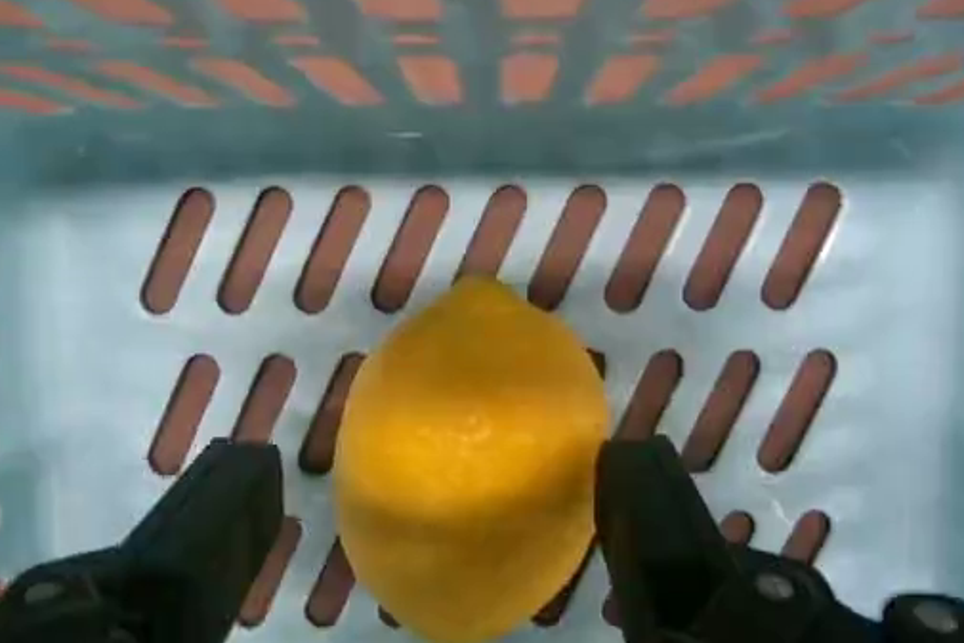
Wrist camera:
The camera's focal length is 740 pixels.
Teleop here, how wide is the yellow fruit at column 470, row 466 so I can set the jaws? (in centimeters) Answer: From the image, the width of the yellow fruit at column 470, row 466 is estimated at 7.2 centimeters.
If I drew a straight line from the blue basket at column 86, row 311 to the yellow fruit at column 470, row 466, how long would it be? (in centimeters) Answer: The blue basket at column 86, row 311 and the yellow fruit at column 470, row 466 are 12.6 centimeters apart.
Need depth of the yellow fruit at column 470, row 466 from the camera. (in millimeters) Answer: From the lens, the yellow fruit at column 470, row 466 is about 149 millimeters away.
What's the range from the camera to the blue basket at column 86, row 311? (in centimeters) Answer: Measured from the camera, the blue basket at column 86, row 311 is 20.6 centimeters away.
